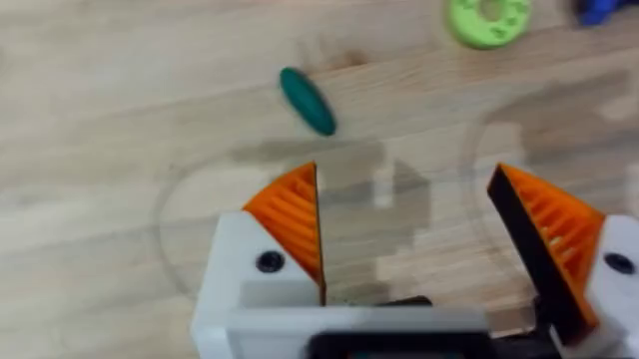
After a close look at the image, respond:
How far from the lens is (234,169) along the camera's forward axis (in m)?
0.442

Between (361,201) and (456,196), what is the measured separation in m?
0.120

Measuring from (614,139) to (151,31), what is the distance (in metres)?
0.623

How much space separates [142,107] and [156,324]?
0.847ft

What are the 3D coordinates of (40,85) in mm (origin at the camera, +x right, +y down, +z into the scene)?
(-338, -120, 445)

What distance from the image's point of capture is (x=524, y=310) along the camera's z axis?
0.437m

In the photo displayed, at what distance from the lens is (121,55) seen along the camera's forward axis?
0.459 metres

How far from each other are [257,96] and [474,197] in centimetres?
30.2

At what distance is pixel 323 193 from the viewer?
444 mm

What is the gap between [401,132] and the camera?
46.4 cm

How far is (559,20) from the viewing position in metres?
0.508

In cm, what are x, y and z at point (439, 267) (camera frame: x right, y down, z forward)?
(14.9, 10.2, 43.9)

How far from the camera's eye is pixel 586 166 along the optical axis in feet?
1.549

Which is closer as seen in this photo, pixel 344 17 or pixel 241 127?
pixel 241 127

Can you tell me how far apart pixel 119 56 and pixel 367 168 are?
34.3cm

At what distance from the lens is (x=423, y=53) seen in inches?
19.09

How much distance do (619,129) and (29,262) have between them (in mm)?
748

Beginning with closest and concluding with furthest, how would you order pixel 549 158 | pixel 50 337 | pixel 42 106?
pixel 50 337 < pixel 42 106 < pixel 549 158

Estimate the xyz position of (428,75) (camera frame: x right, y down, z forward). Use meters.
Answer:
(0.148, -0.142, 0.479)

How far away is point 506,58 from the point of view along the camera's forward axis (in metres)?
0.491

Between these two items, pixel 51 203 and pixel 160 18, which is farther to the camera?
pixel 160 18

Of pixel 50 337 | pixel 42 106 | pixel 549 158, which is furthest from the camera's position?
pixel 549 158

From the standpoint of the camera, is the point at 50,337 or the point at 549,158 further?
the point at 549,158
